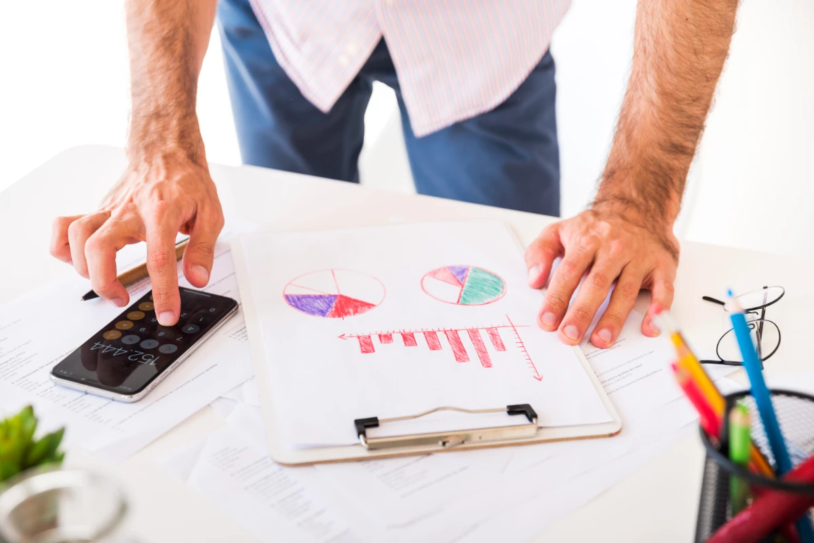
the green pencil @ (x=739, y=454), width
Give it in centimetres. 1.0 centimetres
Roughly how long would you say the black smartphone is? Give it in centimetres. 14.3 centimetres
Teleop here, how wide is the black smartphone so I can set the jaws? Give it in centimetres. 5.8 centimetres
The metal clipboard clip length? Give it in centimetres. 11.7 centimetres
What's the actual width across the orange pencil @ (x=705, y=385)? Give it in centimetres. 0.7 centimetres
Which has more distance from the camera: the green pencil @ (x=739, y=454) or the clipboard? the clipboard
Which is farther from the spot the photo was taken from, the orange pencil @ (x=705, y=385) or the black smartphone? the black smartphone
